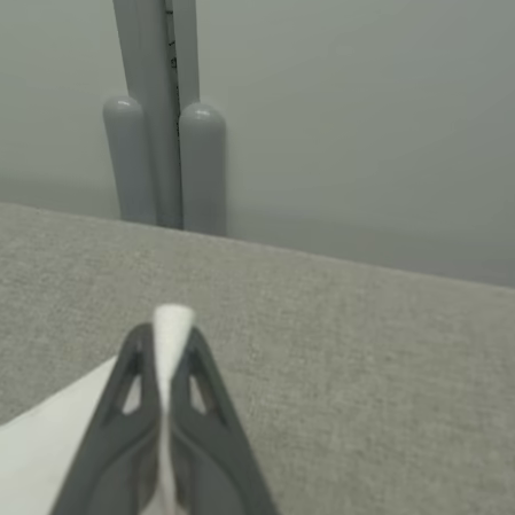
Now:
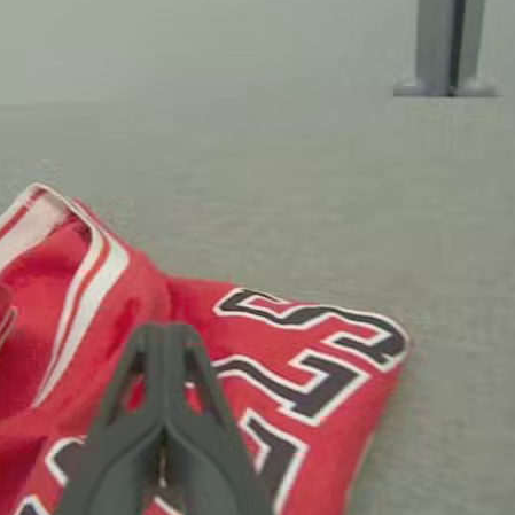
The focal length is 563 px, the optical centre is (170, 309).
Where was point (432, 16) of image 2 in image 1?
[139, 14]
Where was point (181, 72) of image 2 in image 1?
out of view
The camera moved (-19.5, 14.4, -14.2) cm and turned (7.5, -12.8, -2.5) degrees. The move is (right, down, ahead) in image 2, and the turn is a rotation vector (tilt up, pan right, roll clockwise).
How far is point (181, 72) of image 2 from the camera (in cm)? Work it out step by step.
In image 1: out of view, so can't triangulate
Depth ≈ 78.8 cm
